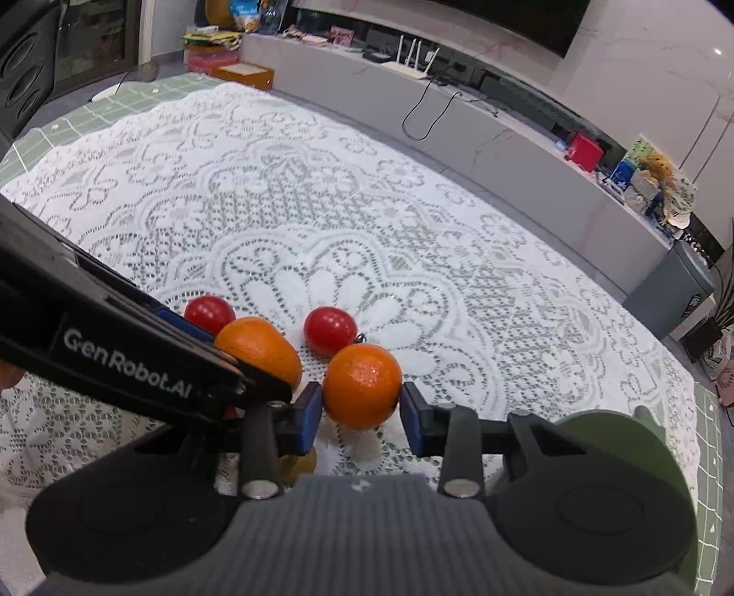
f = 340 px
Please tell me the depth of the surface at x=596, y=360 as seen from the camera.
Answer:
11 in
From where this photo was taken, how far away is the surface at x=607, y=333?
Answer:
12 in
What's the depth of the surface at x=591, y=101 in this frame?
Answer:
40 in
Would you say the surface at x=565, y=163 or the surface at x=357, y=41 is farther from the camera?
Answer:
The surface at x=357, y=41
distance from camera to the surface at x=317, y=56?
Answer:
52 in
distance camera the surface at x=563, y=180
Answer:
44 in
